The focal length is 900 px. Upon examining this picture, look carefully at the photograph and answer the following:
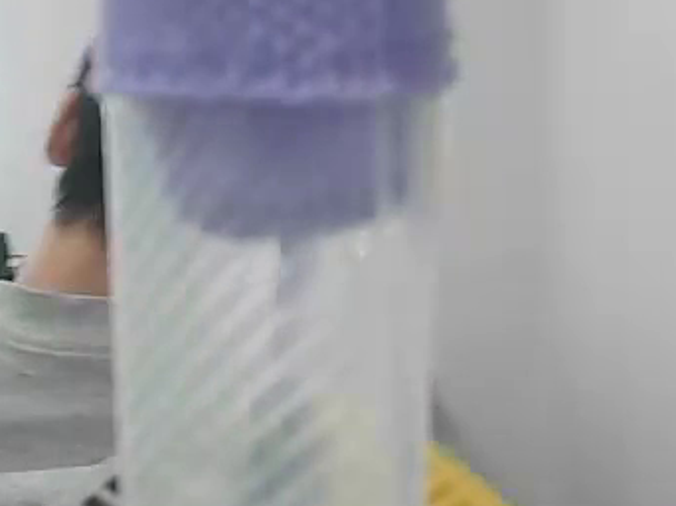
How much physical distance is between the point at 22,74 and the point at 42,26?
115 millimetres

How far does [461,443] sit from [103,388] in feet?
4.65

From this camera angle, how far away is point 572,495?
1.91 meters

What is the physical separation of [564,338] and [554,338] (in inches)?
2.42

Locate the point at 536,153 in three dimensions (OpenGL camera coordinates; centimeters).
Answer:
(41.6, 20.9, -187.5)

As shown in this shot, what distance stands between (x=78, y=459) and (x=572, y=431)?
1.53 m

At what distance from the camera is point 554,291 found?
1.96 meters

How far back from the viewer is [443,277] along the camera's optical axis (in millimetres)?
1909

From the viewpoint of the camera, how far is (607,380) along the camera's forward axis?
1.74m

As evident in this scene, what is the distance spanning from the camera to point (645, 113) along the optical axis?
1579 mm

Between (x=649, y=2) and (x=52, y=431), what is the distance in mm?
1361

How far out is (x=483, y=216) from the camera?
1894 millimetres

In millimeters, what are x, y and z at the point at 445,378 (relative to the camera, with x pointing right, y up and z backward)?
(223, -258, -1889)

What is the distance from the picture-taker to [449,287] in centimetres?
190.4

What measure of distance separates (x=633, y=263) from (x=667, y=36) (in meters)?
0.41

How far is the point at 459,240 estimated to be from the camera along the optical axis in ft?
6.26

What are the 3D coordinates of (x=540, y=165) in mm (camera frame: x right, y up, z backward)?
(425, 185, -1880)

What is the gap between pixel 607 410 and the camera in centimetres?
174.3
